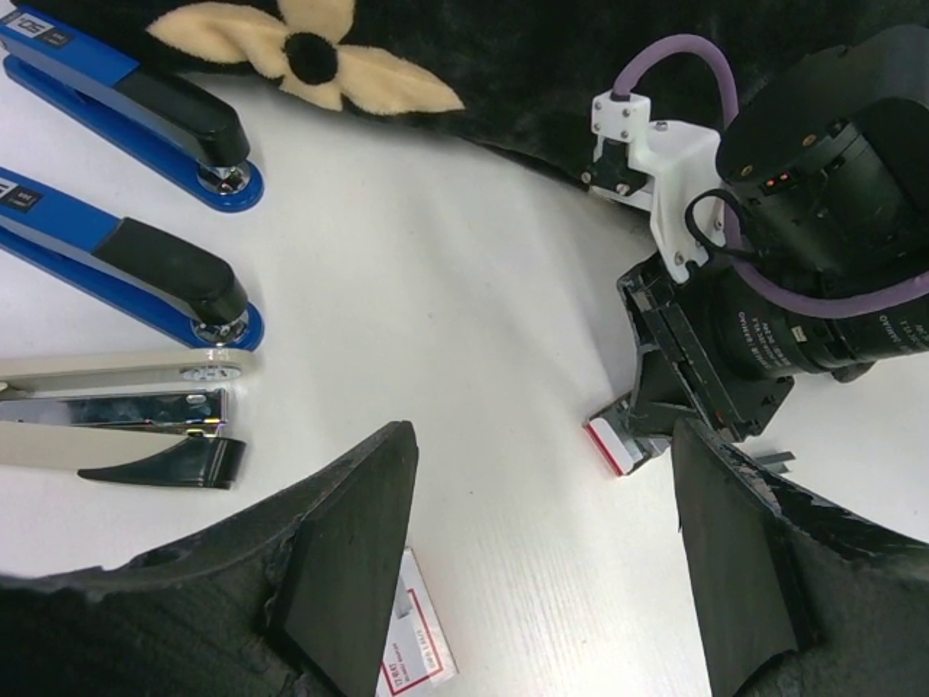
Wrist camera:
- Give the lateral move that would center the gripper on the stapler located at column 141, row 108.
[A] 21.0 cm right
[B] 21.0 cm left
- [B]
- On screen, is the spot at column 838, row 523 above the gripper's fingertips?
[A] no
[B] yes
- [A]
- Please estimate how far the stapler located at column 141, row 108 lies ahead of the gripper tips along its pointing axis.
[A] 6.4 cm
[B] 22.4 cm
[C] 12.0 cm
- [B]
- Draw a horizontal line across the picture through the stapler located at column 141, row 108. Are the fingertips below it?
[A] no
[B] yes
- [B]
